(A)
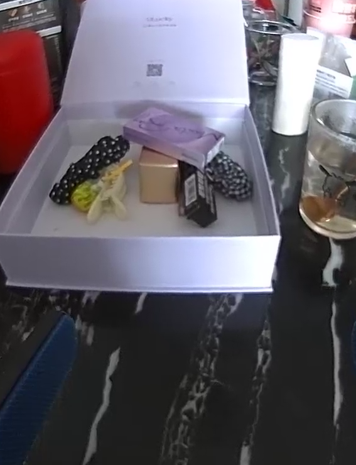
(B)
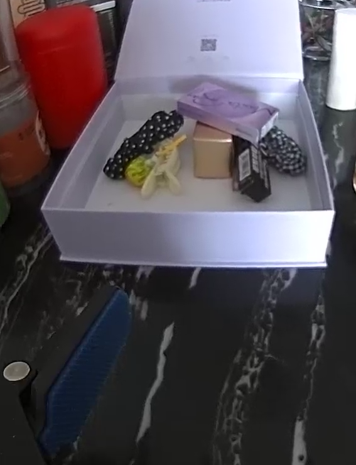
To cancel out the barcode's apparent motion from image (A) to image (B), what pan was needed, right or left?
Right.
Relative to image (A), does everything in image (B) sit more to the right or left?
Right.
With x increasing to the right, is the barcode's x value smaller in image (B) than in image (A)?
No.
